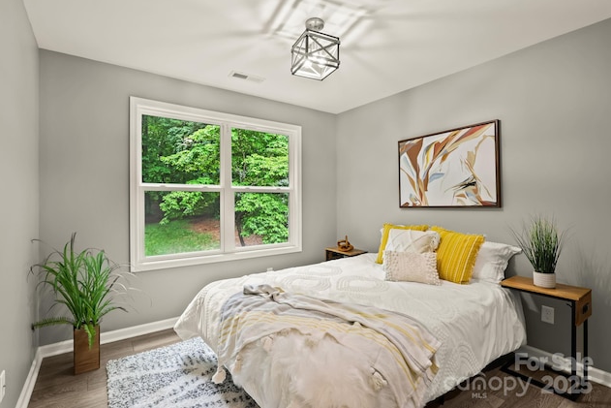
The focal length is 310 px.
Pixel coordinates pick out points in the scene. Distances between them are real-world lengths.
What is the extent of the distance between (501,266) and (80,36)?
387cm

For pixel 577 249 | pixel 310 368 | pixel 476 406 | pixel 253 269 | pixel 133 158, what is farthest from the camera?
pixel 253 269

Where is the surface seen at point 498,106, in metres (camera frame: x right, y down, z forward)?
(1.74, -0.88, 2.83)

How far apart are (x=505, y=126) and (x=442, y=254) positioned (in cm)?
126

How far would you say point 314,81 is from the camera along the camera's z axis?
339 centimetres

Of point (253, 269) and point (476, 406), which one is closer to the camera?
point (476, 406)

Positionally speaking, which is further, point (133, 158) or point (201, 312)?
point (133, 158)

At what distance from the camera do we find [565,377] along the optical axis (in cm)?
235

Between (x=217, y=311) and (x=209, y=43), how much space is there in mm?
2126

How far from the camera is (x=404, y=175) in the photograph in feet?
11.8

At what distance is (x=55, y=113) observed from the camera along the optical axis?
269 centimetres

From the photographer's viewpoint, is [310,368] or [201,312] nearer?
[310,368]

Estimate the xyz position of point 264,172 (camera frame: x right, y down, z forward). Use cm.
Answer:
(-52, -40, 403)

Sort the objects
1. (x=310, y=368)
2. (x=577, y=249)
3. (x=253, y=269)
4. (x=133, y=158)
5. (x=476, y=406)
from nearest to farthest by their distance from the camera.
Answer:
(x=310, y=368) < (x=476, y=406) < (x=577, y=249) < (x=133, y=158) < (x=253, y=269)

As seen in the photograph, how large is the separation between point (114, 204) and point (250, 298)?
174cm

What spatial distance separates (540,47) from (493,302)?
2108 mm

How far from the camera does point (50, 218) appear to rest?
8.74 feet

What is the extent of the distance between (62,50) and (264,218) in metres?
2.56

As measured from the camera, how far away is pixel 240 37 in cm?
250

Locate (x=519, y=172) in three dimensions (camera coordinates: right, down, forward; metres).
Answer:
(1.84, -0.27, 2.70)

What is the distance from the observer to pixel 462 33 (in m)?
2.44

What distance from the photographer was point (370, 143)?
4061mm

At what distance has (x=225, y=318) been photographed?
2.04 metres
